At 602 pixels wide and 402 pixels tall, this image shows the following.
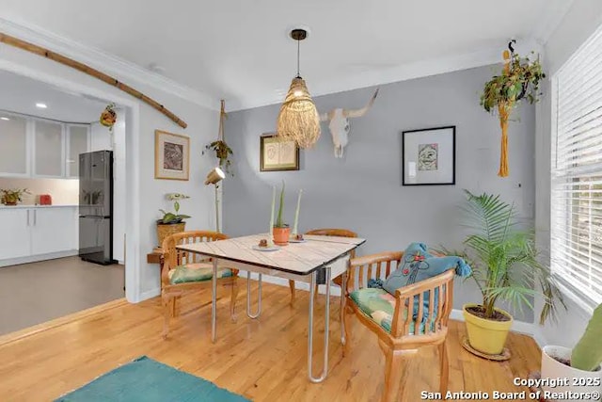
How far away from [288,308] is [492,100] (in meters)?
2.55

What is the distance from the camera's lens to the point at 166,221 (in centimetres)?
313

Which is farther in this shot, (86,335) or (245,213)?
(245,213)

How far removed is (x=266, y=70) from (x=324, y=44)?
740 mm

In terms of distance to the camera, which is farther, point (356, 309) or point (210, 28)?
point (210, 28)

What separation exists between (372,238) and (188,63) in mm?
2560

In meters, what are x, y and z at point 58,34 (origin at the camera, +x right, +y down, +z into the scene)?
(-1.93, -1.33, 2.27)

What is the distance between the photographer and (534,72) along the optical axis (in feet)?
6.71

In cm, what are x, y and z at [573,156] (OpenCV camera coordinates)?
(175, -28, 183)

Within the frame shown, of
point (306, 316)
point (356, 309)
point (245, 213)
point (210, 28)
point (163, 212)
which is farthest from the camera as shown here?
point (245, 213)

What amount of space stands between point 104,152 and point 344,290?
4400mm

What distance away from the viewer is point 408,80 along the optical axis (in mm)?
2812

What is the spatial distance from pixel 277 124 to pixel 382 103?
4.45 feet

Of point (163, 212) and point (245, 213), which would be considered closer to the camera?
point (163, 212)

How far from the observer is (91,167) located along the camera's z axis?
471cm

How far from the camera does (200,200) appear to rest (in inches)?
149

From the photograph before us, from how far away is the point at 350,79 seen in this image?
121 inches

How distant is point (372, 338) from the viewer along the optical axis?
233 cm

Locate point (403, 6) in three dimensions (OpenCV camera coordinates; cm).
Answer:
(69, -131, 191)

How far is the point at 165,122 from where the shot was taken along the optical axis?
3.27 meters

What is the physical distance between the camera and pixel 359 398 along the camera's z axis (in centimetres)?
162

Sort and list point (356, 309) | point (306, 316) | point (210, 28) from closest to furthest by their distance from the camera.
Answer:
point (356, 309) → point (210, 28) → point (306, 316)

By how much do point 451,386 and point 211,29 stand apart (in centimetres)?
298
